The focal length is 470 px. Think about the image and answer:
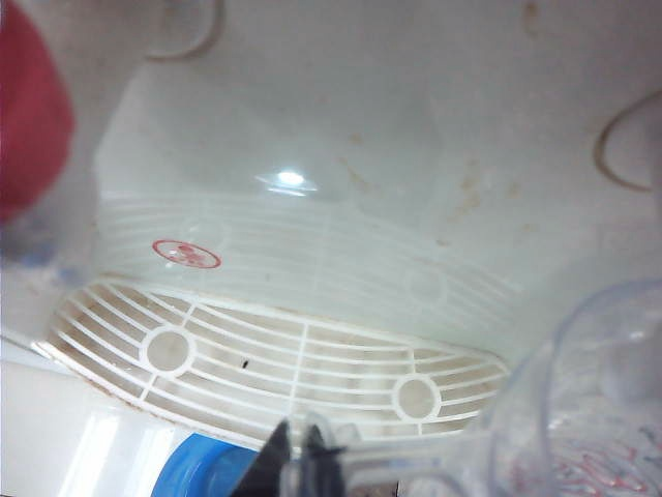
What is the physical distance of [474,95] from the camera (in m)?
0.083

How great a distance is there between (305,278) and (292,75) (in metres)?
0.109

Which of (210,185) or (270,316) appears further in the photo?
(270,316)

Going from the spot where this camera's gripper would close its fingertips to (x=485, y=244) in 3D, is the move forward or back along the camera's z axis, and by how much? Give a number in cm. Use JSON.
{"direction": "forward", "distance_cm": 4.0}

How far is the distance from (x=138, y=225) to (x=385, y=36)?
0.391ft

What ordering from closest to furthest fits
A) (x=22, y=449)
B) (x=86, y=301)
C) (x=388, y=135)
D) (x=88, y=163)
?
1. (x=388, y=135)
2. (x=88, y=163)
3. (x=86, y=301)
4. (x=22, y=449)

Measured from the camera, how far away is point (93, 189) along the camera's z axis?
0.143 m

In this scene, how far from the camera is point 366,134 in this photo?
98mm

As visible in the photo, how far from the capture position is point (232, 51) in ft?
0.272

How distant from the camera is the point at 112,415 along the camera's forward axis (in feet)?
2.113

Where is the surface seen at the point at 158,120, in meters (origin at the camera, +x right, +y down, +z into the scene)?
(-0.040, -0.029, 0.105)

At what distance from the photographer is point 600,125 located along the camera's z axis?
85 millimetres

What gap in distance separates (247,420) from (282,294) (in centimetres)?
5.9

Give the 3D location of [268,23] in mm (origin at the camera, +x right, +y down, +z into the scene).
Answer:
(-12, -37, 76)

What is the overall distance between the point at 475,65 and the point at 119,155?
9.1cm

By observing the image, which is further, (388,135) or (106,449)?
(106,449)

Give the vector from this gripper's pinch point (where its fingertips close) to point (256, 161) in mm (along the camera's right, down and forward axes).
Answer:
(-11, -60, 19)

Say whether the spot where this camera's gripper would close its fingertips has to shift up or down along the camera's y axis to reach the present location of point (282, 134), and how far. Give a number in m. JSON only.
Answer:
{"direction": "up", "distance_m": 0.063}

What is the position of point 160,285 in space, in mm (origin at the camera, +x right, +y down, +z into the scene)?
(-85, 17, 223)

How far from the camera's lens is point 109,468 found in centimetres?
62.0

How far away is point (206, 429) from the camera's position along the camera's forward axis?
20.8 cm

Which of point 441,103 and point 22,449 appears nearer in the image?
point 441,103

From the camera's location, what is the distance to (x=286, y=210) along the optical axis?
0.136 m

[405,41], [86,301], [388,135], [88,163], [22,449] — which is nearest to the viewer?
[405,41]

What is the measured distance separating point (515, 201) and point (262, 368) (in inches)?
5.97

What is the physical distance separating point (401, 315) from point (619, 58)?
151mm

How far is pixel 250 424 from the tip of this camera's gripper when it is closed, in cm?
12.8
